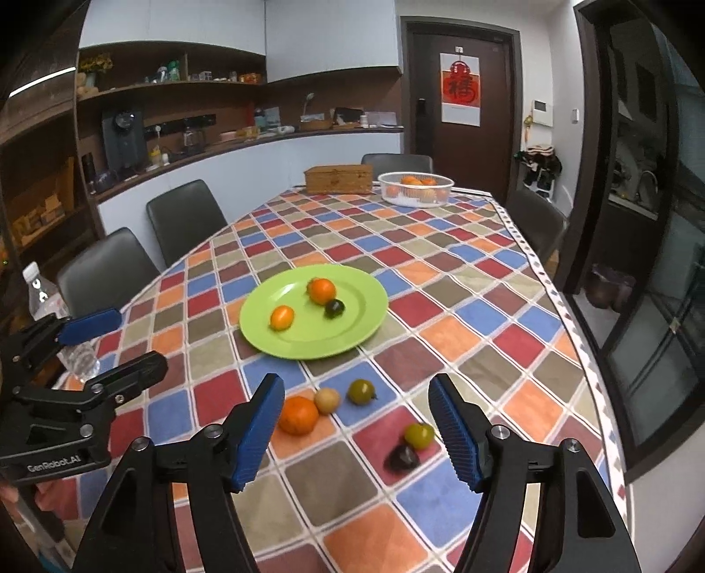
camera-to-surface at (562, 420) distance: 22.8cm
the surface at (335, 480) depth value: 21.0cm
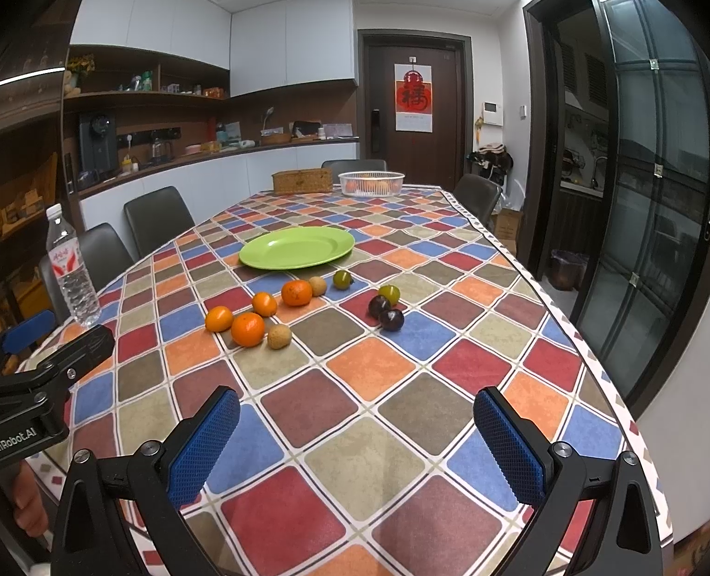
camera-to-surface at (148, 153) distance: 137.8cm
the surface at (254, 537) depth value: 12.4cm
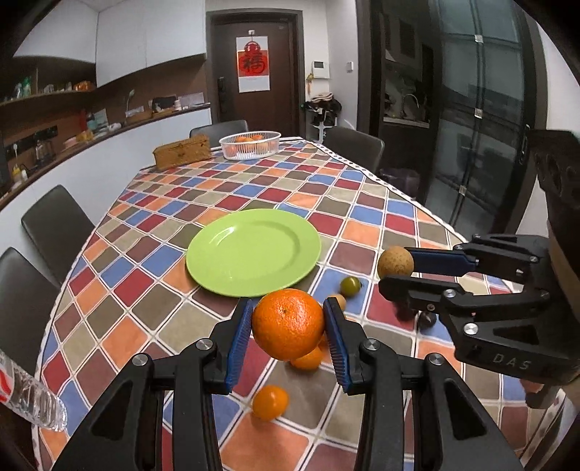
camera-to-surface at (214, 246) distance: 37.1cm
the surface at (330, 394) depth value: 18.7cm
